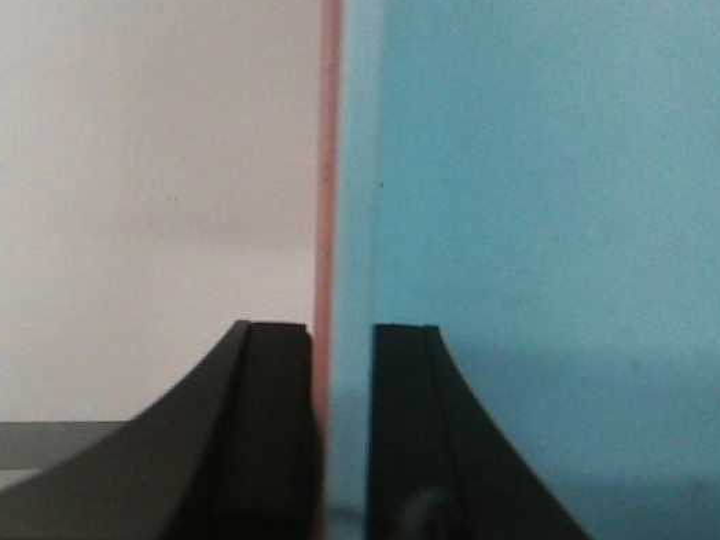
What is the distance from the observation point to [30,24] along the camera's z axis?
255 millimetres

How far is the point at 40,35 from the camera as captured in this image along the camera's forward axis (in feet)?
0.840

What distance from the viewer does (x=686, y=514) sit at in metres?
0.188

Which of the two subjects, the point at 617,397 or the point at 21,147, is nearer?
the point at 617,397

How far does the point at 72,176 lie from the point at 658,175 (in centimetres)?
21.5

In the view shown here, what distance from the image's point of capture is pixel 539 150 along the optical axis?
0.568 ft

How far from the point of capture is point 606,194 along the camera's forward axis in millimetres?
176

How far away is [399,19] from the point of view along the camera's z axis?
16.5cm

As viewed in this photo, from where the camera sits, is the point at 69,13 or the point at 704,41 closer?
the point at 704,41

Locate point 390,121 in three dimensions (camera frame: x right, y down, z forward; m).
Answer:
(0.008, -0.038, 0.172)

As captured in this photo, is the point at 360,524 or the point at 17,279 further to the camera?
the point at 17,279

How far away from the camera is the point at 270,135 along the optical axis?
27.7 centimetres

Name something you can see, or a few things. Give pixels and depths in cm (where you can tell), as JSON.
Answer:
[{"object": "blue box", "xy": [559, 202], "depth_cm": 17.6}, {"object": "pink wall", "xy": [330, 132]}]

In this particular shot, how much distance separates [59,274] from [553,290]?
0.200 metres

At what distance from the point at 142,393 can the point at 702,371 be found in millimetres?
214

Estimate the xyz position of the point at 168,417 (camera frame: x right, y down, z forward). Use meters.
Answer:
(-0.024, 0.018, 0.084)

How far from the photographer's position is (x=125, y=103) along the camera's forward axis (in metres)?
0.266

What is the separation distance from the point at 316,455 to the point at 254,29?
0.221 m
